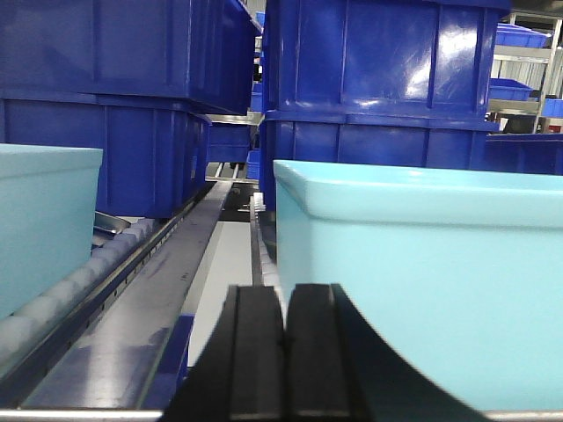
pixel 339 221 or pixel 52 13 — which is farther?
pixel 52 13

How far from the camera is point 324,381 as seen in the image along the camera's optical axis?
7.6cm

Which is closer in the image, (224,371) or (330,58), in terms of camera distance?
(224,371)

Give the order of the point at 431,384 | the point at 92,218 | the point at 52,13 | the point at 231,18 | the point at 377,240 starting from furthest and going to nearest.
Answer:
the point at 231,18 → the point at 52,13 → the point at 92,218 → the point at 377,240 → the point at 431,384

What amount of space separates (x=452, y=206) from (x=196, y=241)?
11.64 inches

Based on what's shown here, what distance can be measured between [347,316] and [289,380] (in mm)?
23

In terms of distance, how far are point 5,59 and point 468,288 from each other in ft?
2.008

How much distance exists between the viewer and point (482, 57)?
64.8 cm

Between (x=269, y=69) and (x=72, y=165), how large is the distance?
0.388m

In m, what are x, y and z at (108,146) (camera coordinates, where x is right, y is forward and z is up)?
(-0.238, 0.602, 0.069)

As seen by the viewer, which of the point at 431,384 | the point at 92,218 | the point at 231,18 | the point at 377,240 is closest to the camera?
the point at 431,384

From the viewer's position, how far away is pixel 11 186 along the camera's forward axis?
0.859ft

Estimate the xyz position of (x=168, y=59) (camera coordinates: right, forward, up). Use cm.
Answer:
(-14.5, 56.1, 17.7)

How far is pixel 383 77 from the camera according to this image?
2.094 ft

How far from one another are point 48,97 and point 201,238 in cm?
31.0

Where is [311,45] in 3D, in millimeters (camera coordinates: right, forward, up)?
(44, 624, 217)

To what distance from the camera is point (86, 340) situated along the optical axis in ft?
0.915

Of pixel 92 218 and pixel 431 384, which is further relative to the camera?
pixel 92 218

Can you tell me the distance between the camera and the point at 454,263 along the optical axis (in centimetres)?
21.7

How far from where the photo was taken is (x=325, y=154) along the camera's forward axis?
2.081 ft

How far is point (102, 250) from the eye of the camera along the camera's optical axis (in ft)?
1.505

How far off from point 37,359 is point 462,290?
254 mm

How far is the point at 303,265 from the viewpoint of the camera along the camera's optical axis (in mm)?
263
